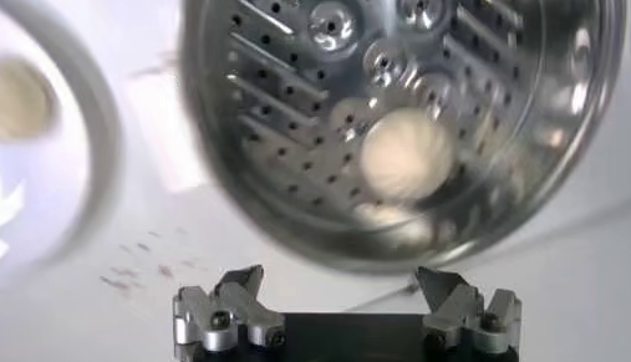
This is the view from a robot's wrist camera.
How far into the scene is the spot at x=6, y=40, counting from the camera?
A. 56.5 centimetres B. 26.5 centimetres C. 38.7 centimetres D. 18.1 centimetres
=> C. 38.7 centimetres
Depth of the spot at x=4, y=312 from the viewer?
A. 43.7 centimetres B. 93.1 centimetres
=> A. 43.7 centimetres
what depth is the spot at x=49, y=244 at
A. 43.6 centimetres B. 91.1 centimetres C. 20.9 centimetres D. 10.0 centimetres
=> A. 43.6 centimetres
